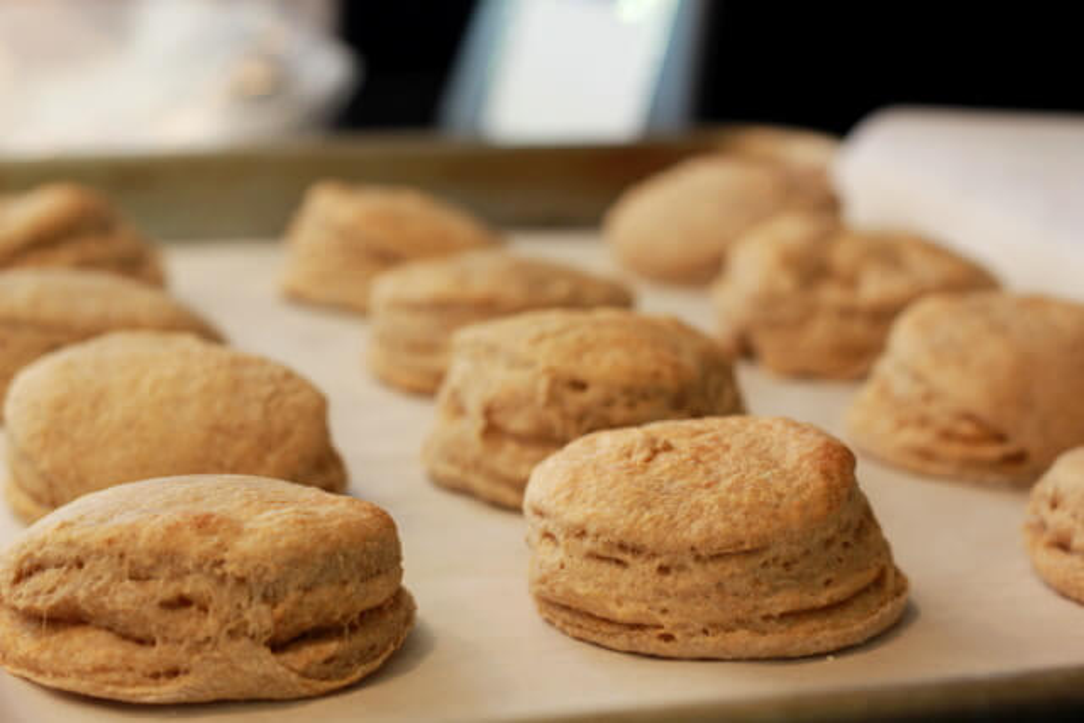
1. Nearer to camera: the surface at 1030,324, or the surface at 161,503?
The surface at 161,503.
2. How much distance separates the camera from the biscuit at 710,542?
38.4cm.
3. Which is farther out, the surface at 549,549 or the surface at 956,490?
The surface at 956,490.
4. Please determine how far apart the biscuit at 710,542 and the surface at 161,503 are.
9.4cm.
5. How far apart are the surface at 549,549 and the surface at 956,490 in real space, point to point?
12.1cm.
